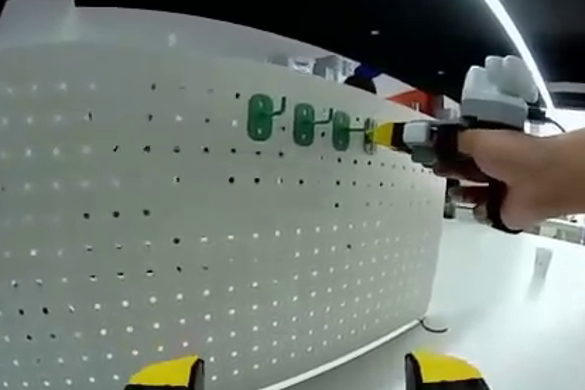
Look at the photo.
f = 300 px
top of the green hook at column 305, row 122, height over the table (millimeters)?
334

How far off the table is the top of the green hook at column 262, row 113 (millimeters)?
336

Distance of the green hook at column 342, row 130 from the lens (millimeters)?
327

